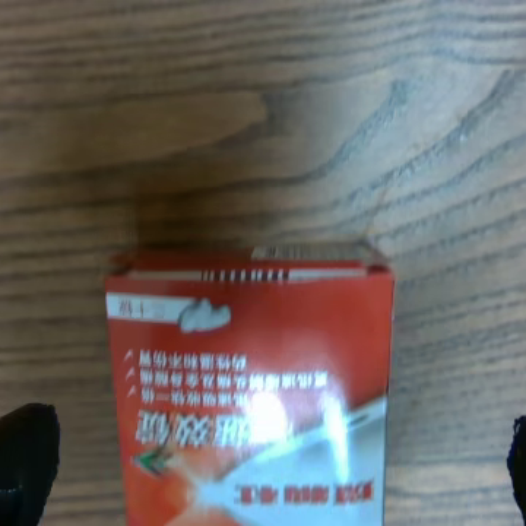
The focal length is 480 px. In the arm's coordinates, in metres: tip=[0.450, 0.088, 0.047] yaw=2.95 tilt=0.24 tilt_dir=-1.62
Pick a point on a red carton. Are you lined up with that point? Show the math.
Red carton: pixel (249, 329)
Going straight down, the gripper lands at: (281, 382)
Offset right in the picture ≈ -0.008 m
Offset up in the picture ≈ 0.014 m
Picture right, in the arm's axes = (cos(yaw), sin(yaw)) = (cos(2.95), sin(2.95)) = (-0.982, 0.190)
Picture up, in the arm's axes = (-sin(yaw), cos(yaw)) = (-0.190, -0.982)
Move = offset right × picture right + offset up × picture up = -0.008 × (-0.982, 0.190) + 0.014 × (-0.190, -0.982) = (0.005, -0.015) m
Target = tip + move = (0.450, 0.088) + (0.005, -0.015) = (0.455, 0.073) m
Distance to move = √(0.005² + (-0.015)²) = 0.016 m
Lined up (within 0.02 m)? 0.016 < 0.02, so yes
